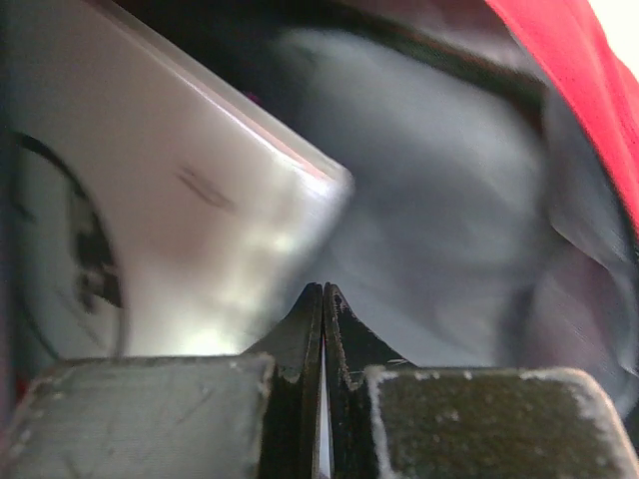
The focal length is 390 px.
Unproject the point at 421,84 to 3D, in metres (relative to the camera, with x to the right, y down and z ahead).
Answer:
(0.042, -0.072, 0.173)

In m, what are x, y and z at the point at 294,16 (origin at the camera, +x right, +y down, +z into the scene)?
(-0.017, -0.119, 0.201)

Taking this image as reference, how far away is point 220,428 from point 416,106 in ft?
0.561

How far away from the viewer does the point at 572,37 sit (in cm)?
13.6

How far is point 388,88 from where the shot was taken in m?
0.180

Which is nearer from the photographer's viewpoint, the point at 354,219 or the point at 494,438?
the point at 494,438

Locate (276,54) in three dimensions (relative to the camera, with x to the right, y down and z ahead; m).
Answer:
(-0.028, -0.103, 0.209)

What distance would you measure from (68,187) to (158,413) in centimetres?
14.4

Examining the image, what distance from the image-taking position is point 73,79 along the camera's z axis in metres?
0.130

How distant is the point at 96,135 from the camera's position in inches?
5.17

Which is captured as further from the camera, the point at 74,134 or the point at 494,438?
the point at 74,134

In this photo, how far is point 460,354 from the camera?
0.577ft

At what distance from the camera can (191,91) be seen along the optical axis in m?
0.112

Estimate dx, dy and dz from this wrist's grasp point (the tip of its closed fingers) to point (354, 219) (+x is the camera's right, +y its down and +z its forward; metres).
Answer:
(0.015, -0.031, 0.051)

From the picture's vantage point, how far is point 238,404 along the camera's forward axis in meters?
0.031

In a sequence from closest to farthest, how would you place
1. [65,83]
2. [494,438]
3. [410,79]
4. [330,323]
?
[494,438] → [330,323] → [65,83] → [410,79]

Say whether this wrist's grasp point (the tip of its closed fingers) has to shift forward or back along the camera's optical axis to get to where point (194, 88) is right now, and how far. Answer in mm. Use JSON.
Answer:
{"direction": "back", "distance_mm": 38}

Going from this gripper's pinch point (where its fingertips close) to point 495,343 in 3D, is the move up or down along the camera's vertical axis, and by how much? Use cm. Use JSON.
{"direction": "down", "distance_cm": 2.5}

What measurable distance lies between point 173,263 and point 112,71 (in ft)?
0.209

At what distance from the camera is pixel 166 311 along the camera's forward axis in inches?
5.36

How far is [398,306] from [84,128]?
0.150 m

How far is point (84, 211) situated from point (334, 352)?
0.375 ft

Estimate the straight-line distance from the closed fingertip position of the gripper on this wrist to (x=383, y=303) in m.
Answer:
0.058

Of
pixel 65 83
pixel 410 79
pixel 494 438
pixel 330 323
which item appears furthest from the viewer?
pixel 410 79

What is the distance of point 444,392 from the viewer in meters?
0.032

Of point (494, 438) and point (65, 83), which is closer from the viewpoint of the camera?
point (494, 438)

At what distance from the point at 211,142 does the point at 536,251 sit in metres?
0.135
